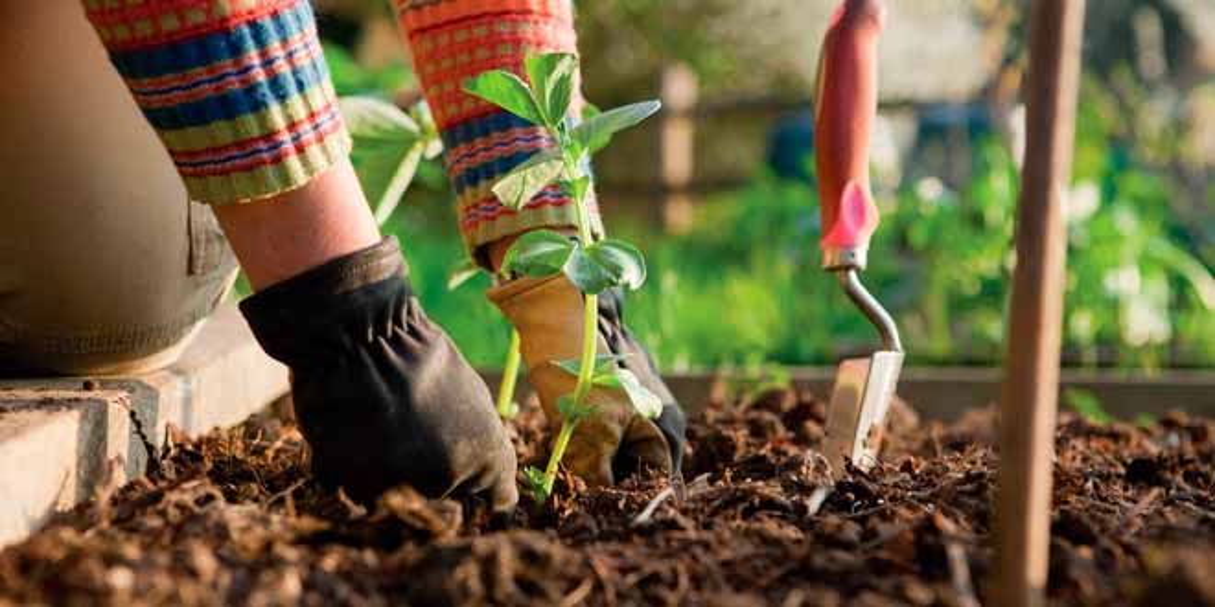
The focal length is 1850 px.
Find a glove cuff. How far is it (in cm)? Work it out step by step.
Location: (332, 308)
Edge pixels: (258, 339), (407, 273)
Size in pixels = sqrt((407 - 258)^2 + (339 - 273)^2) = 163 px
True size ≈ 9.7 cm
Depth = focal length * true size / size in pixels = 1850 * 9.7 / 163 = 110.1 cm
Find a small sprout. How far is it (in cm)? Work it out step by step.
Location: (560, 249)
Edge pixels: (545, 57), (545, 499)
Size in pixels = 499 - 57 = 442 px
True size ≈ 27.8 cm
Depth = focal length * true size / size in pixels = 1850 * 27.8 / 442 = 116.4 cm
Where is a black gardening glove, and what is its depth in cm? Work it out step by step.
Location: (381, 383)
Edge pixels: (289, 280), (496, 508)
Size in pixels = sqrt((496 - 289)^2 + (508 - 280)^2) = 308 px
True size ≈ 18.5 cm
Depth = focal length * true size / size in pixels = 1850 * 18.5 / 308 = 111.1 cm
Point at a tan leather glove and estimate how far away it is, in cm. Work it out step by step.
Location: (613, 411)
Edge pixels: (521, 278), (667, 473)
Size in pixels = sqrt((667 - 521)^2 + (473 - 278)^2) = 244 px
True size ≈ 17.2 cm
Depth = focal length * true size / size in pixels = 1850 * 17.2 / 244 = 130.4 cm
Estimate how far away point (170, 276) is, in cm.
135.5
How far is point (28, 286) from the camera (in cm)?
130.6
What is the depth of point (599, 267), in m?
1.128
